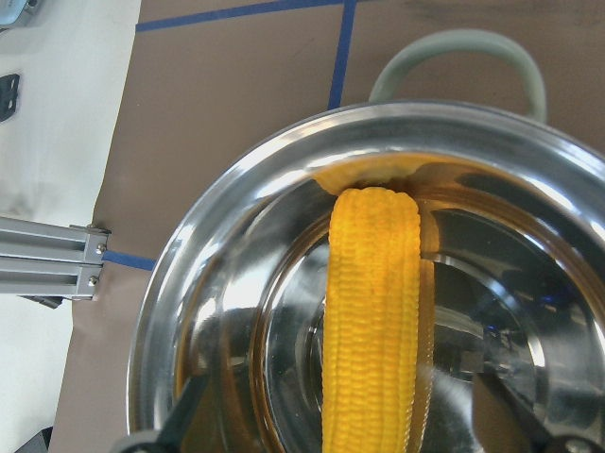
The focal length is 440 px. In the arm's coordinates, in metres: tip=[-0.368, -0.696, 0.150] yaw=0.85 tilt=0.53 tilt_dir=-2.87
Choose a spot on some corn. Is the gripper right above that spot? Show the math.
Corn: at (371, 321)
Going straight down, the gripper lands at: (376, 367)
Error right in the image ≈ -0.001 m
Error up in the image ≈ 0.021 m
Image right, in the arm's axes = (cos(yaw), sin(yaw)) = (cos(0.85), sin(0.85)) = (0.660, 0.751)
Image up, in the arm's axes = (-sin(yaw), cos(yaw)) = (-0.751, 0.660)
Move = error right × image right + error up × image up = -0.001 × (0.660, 0.751) + 0.021 × (-0.751, 0.660) = (-0.016, 0.013) m
New position = tip + move = (-0.368, -0.696) + (-0.016, 0.013) = (-0.384, -0.683) m
Distance to move = √((-0.016)² + 0.013²) = 0.021 m
Lined up (within 0.02 m)? 0.021 ≥ 0.02, so no
